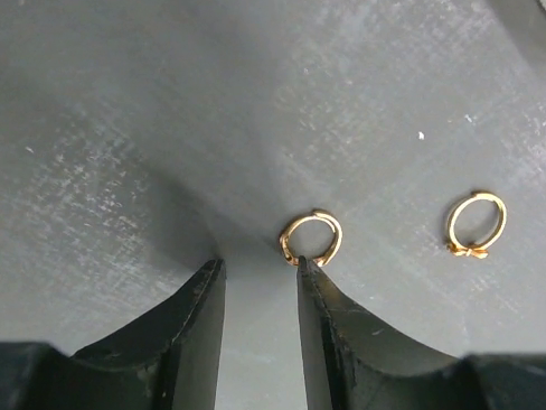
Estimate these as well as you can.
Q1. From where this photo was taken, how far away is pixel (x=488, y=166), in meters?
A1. Roughly 0.15 meters from the viewpoint.

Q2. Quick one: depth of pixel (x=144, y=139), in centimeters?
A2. The camera is 13 centimeters from pixel (x=144, y=139).

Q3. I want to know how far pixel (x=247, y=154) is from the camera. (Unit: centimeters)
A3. I'd estimate 13 centimeters.

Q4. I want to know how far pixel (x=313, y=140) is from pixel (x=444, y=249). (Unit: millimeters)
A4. I'd say 69 millimeters.

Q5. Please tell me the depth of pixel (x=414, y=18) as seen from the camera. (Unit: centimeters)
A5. About 12 centimeters.

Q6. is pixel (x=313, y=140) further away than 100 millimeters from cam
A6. Yes.

